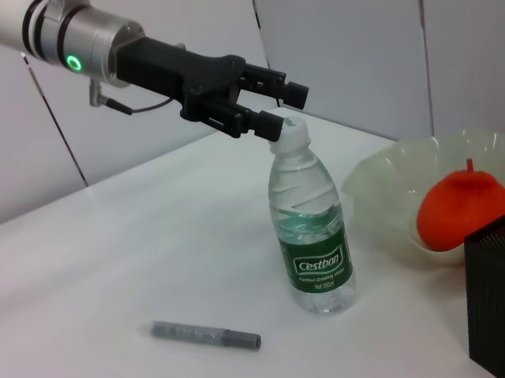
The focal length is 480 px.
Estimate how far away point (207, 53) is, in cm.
87.8
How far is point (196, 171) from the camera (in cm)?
78.5
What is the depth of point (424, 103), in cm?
62.6
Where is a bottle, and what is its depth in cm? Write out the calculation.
Position in the image: (305, 209)
Endpoints: (273, 223), (341, 208)
Apparent size = sqrt((341 - 273)^2 + (223 - 208)^2) = 70 px
True size ≈ 5.9 cm
Depth = focal length * true size / apparent size = 480 * 5.9 / 70 = 40.5 cm
